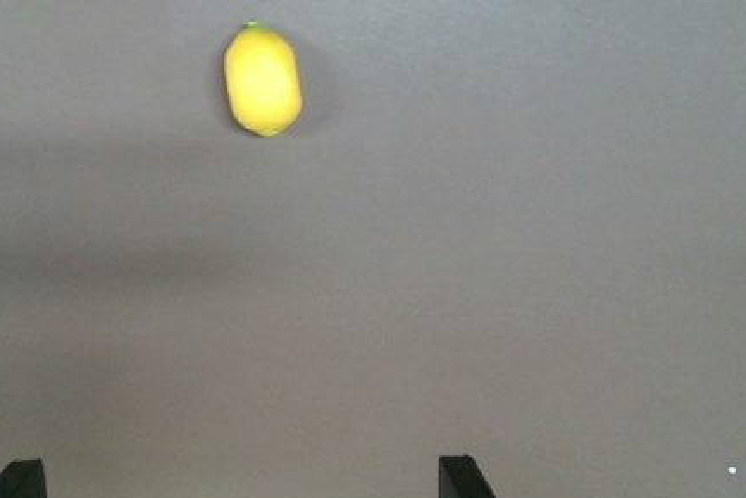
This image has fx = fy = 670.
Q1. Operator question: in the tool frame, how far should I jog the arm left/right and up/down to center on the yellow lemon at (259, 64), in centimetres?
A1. left by 0.8 cm and up by 13.9 cm

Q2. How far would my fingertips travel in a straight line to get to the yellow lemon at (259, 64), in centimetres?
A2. 38.8 cm

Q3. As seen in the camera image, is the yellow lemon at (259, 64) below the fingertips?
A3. no

